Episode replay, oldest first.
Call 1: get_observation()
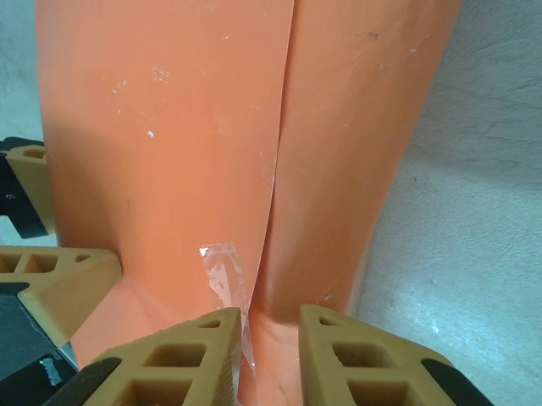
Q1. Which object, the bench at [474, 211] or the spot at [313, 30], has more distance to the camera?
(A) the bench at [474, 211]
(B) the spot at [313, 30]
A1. (A) the bench at [474, 211]

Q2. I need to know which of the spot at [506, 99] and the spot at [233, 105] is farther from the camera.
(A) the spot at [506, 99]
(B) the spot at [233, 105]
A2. (A) the spot at [506, 99]

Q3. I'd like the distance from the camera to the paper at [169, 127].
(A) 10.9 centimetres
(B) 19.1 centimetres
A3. (A) 10.9 centimetres

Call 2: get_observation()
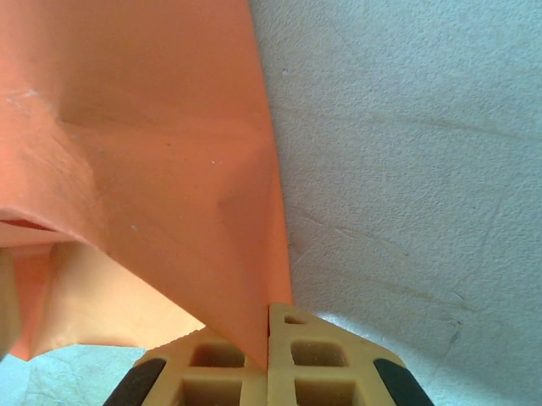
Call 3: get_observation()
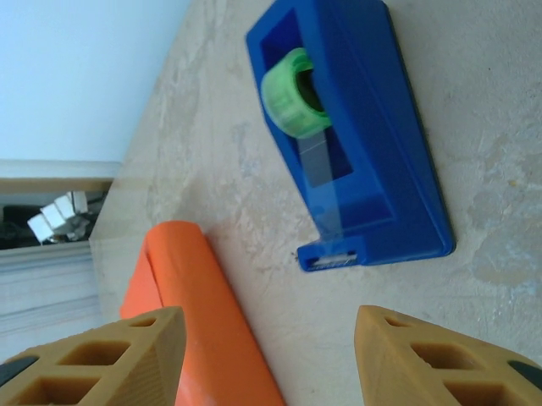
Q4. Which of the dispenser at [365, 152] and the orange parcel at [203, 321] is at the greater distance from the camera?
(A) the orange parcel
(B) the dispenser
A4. (A) the orange parcel

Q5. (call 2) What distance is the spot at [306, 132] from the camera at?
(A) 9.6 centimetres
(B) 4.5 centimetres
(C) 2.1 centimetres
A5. (A) 9.6 centimetres

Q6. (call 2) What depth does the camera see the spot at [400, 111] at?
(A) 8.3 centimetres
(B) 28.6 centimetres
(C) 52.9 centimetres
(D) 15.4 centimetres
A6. (A) 8.3 centimetres

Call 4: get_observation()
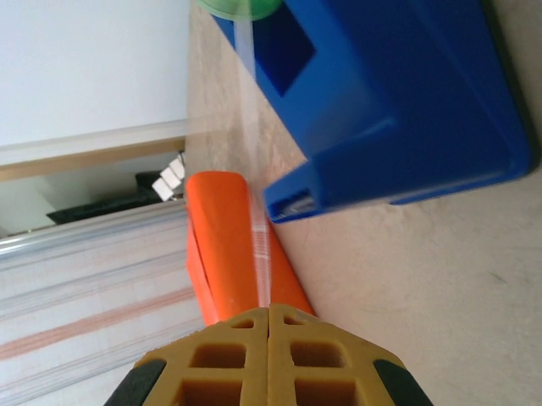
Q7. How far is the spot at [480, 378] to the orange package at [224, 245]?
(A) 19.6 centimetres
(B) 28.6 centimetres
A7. (A) 19.6 centimetres

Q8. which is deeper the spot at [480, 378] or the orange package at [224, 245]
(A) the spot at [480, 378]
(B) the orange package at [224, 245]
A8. (B) the orange package at [224, 245]

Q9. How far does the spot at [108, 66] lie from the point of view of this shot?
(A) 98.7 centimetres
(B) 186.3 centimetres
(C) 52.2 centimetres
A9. (C) 52.2 centimetres

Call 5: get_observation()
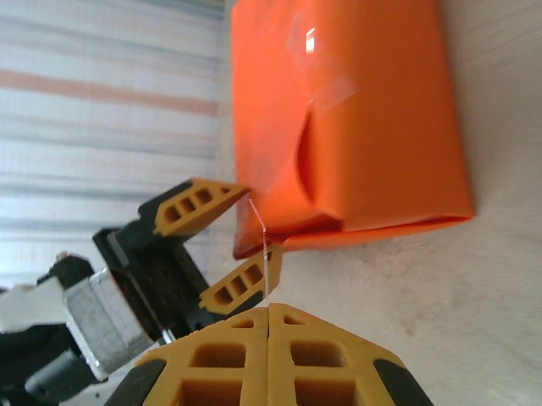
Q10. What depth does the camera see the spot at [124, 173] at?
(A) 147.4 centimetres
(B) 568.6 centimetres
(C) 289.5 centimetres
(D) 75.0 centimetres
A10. (D) 75.0 centimetres

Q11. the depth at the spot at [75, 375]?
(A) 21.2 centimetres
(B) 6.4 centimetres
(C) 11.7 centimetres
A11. (A) 21.2 centimetres

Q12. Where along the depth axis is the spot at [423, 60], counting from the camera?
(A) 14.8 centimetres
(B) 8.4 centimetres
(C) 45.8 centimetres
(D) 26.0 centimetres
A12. (A) 14.8 centimetres

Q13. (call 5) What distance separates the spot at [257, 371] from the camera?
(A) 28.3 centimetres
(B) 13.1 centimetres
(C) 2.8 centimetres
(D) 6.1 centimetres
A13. (D) 6.1 centimetres

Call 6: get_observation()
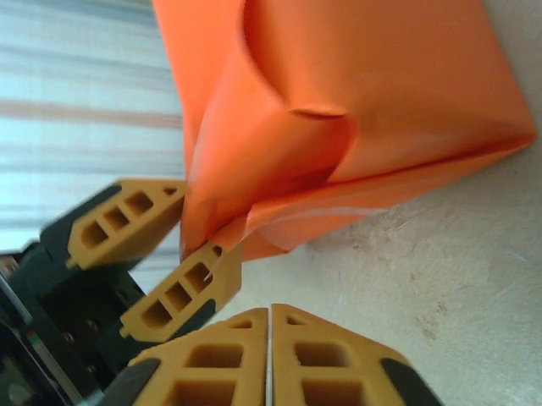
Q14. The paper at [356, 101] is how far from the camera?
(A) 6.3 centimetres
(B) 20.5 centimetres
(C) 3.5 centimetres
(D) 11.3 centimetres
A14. (A) 6.3 centimetres

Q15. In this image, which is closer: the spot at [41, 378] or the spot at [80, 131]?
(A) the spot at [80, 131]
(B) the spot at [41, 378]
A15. (B) the spot at [41, 378]

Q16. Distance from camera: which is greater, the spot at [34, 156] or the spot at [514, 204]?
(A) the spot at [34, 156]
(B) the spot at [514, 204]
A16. (A) the spot at [34, 156]

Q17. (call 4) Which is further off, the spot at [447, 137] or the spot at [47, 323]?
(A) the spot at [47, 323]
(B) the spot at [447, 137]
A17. (A) the spot at [47, 323]

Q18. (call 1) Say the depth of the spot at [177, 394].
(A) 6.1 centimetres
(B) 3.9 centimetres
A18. (A) 6.1 centimetres

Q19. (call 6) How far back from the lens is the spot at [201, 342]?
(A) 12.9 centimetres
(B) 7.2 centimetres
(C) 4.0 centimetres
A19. (B) 7.2 centimetres

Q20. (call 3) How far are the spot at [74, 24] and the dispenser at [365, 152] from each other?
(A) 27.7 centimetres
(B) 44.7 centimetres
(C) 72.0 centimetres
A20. (B) 44.7 centimetres

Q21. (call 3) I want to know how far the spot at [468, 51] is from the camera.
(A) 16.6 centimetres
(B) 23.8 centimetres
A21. (A) 16.6 centimetres

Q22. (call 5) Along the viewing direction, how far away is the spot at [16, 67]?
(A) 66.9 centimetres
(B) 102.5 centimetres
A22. (A) 66.9 centimetres

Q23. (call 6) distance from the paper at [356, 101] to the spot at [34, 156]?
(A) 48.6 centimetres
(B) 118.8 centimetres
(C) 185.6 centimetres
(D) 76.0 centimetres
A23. (D) 76.0 centimetres

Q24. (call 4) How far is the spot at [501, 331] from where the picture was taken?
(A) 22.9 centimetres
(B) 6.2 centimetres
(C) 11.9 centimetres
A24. (C) 11.9 centimetres

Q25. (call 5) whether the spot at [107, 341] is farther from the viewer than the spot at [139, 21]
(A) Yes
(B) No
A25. (B) No

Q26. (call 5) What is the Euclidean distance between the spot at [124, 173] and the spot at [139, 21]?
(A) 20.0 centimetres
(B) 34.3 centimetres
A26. (B) 34.3 centimetres

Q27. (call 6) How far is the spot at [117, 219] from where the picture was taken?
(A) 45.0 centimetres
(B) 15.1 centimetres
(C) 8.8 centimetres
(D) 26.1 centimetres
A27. (B) 15.1 centimetres

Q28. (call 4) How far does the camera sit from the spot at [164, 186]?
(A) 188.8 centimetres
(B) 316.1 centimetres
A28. (B) 316.1 centimetres

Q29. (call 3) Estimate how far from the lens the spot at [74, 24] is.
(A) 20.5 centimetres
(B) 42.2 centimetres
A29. (B) 42.2 centimetres

